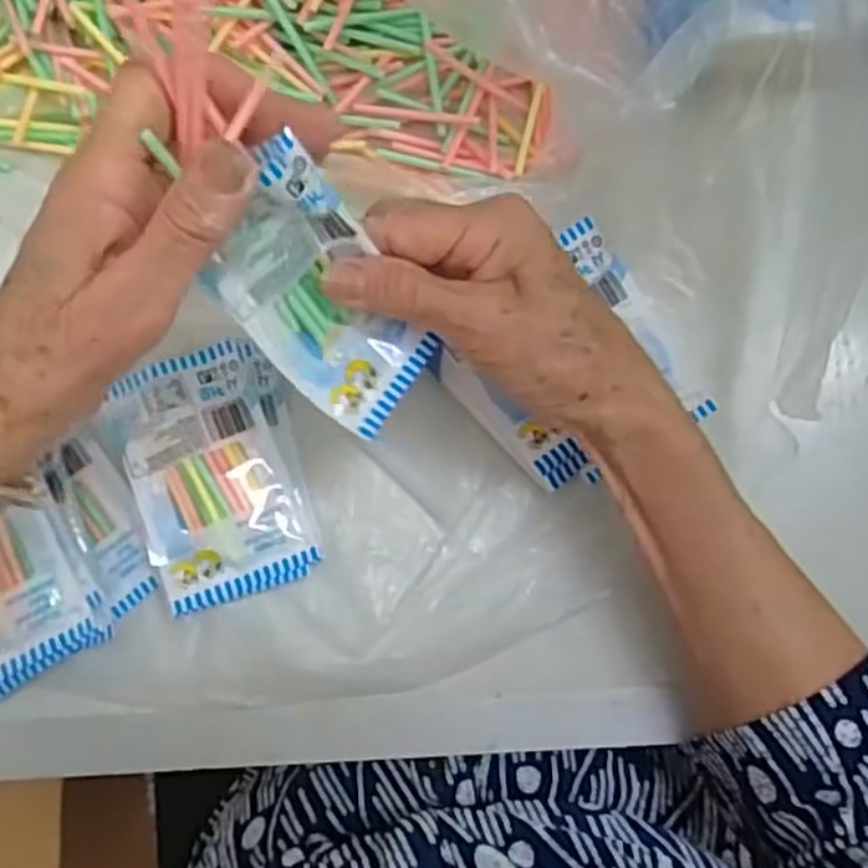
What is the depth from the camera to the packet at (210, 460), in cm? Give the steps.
Edges: (173, 357), (252, 595)
Actual span across the line of sight ≈ 10.9 cm
Span in the image = √((252 − 173)² + (595 − 357)²) = 251 px
Focal length ≈ 870 px
Distance = focal length × actual span ÷ span in the image = 870 × 10.9 ÷ 251 = 37.8 cm
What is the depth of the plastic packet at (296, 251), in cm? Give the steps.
Edges: (255, 150), (424, 368)
Actual span across the line of sight ≈ 9.6 cm
Span in the image = √((424 − 255)² + (368 − 150)²) = 276 px
Distance = focal length × actual span ÷ span in the image = 870 × 9.6 ÷ 276 = 30.3 cm
